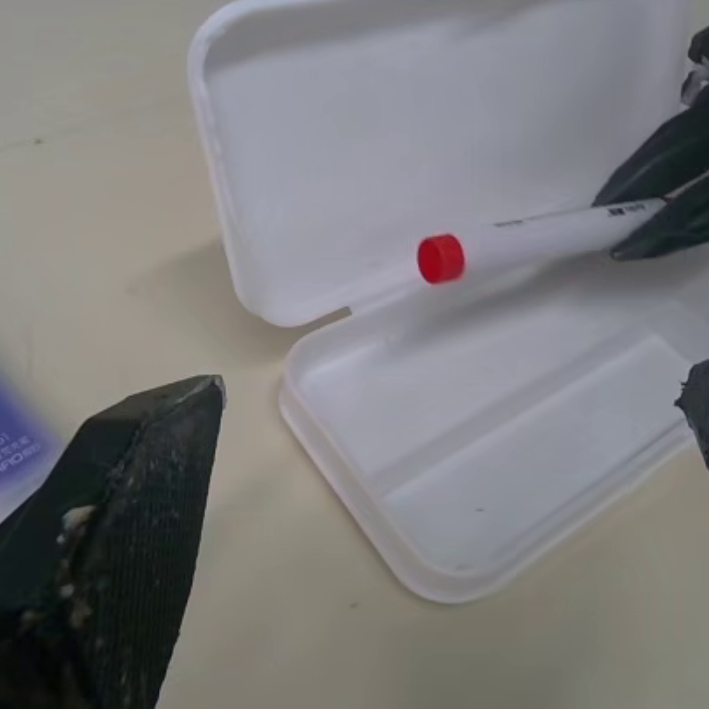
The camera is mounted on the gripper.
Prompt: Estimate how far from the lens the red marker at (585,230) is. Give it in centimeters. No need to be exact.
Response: Its depth is about 22 centimeters.

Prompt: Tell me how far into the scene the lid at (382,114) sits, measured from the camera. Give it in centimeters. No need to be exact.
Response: Looks like 21 centimeters.

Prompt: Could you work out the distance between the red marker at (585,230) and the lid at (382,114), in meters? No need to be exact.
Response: The distance is about 0.07 meters.

